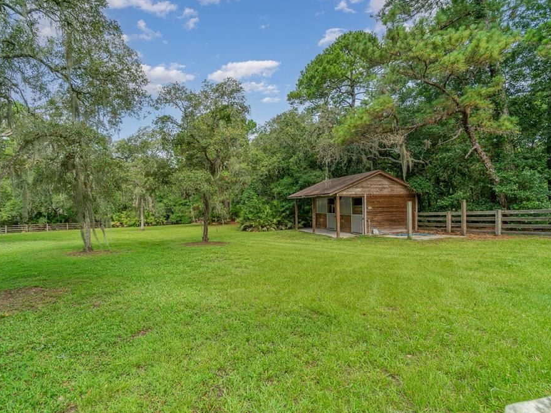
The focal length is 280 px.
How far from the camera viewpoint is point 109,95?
5.91 m

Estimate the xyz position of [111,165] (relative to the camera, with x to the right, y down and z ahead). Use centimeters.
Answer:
(-388, -96, 636)

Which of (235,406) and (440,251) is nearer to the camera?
(235,406)

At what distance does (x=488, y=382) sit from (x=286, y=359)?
1.71 m

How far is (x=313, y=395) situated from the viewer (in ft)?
7.56

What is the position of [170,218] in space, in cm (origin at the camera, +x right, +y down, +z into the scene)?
(-1142, 133, 2949)

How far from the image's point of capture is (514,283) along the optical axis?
5121mm

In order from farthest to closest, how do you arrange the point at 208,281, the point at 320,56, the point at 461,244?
the point at 320,56 > the point at 461,244 > the point at 208,281

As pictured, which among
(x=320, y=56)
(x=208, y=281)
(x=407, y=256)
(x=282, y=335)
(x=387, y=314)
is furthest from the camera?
(x=320, y=56)

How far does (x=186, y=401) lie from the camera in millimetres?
2218

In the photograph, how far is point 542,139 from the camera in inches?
526

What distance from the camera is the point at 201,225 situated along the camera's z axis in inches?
1069

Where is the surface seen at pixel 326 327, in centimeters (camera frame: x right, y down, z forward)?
(62, 151, 352)

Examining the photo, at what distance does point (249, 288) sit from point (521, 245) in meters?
8.29

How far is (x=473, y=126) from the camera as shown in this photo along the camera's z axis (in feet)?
39.7

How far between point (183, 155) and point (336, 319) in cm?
911

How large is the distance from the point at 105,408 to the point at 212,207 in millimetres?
9391

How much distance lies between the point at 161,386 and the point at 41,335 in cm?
215

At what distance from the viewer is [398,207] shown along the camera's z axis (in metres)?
14.2

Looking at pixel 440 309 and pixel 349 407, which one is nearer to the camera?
pixel 349 407

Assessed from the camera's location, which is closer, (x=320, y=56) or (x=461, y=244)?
(x=461, y=244)

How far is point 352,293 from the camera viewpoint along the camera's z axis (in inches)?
188

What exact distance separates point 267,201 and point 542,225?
14.3m
